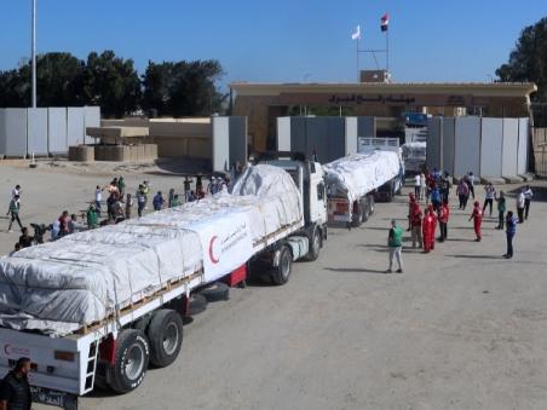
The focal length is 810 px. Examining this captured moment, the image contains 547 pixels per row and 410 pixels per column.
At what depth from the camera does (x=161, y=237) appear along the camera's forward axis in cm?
1384

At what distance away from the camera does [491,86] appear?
5129cm

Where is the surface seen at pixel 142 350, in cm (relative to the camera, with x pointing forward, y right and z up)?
(1245, -204, -225)

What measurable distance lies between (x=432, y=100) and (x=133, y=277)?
44.1 m

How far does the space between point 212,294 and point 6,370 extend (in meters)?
4.98

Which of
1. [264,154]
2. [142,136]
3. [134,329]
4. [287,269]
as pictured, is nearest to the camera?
[134,329]

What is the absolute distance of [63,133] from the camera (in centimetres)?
5803

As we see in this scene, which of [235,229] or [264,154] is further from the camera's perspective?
[264,154]

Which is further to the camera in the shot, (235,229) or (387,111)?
(387,111)

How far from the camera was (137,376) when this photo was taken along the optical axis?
487 inches

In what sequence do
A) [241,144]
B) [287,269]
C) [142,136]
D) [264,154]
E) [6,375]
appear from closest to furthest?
[6,375] < [287,269] < [264,154] < [241,144] < [142,136]

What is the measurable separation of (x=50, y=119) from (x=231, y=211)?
1686 inches

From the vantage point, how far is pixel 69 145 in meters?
58.2

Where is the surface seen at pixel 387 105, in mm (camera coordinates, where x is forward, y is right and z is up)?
(56334, 7944, 6899)

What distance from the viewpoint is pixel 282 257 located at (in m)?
19.7

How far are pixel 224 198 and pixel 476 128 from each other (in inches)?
1161

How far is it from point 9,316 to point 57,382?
1214 millimetres

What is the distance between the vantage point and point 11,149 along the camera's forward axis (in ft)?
183

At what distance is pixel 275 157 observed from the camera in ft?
80.6

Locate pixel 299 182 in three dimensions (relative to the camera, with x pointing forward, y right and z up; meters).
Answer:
(21.89, 0.70, 0.62)

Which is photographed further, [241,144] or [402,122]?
[402,122]

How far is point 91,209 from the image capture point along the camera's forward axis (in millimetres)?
25692

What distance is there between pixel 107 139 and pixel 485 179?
26.5 m
